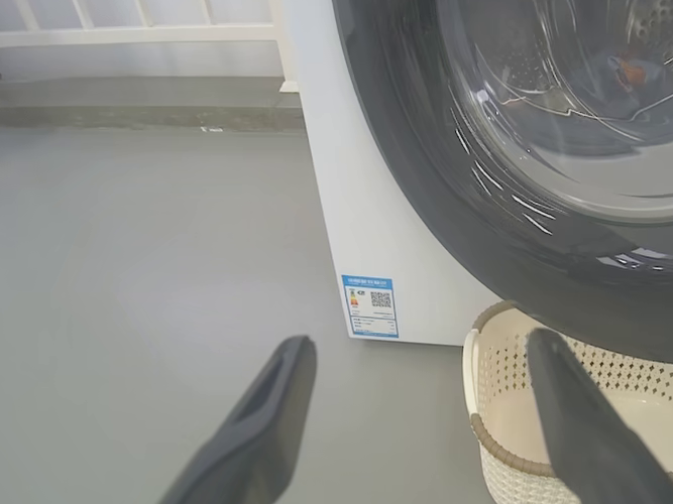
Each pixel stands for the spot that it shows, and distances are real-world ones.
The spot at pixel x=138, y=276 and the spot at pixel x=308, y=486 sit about 56 cm from each other.
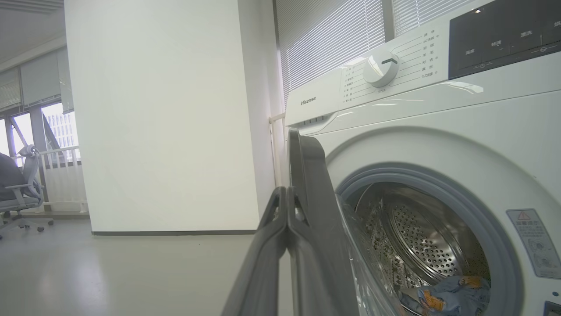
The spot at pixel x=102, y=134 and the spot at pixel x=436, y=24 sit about 243 cm from each other.
